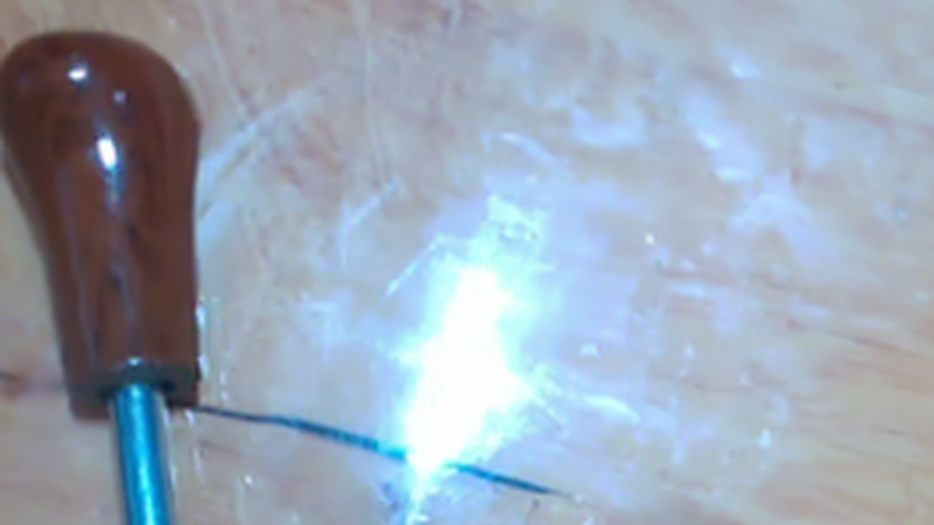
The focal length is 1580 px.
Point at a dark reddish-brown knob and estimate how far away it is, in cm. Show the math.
Position in the image: (89, 96)
Edges: (96, 33), (96, 400)
Apparent size = 400 - 33 = 367 px
True size ≈ 7.5 cm
Depth = focal length * true size / apparent size = 1580 * 7.5 / 367 = 32.3 cm
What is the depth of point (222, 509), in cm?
36.4
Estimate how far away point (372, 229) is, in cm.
36.4
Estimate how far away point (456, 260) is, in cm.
36.3
